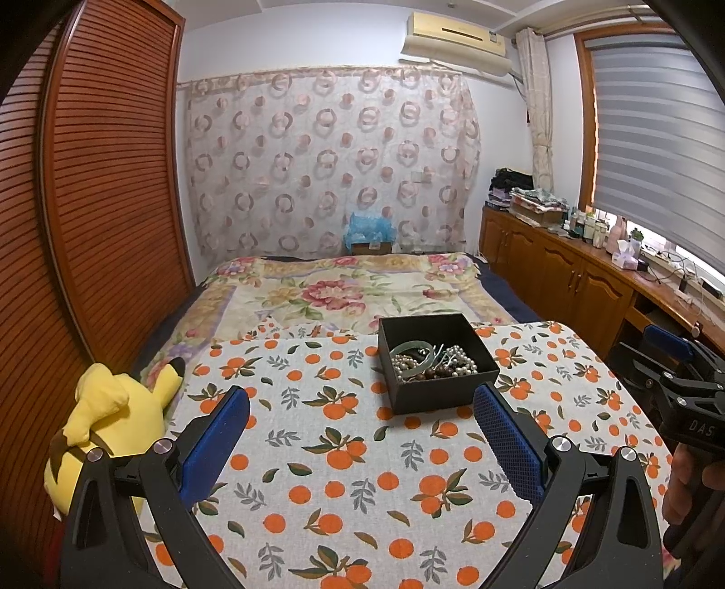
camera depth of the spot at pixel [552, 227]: 1.5 meters.
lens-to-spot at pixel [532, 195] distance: 1.5 meters.
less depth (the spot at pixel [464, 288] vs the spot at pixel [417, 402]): The spot at pixel [417, 402].
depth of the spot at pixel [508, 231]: 1.9 meters.
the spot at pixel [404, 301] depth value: 1.1 meters.
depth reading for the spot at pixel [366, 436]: 0.3 meters.
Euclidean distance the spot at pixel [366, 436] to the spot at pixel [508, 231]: 2.0 meters.
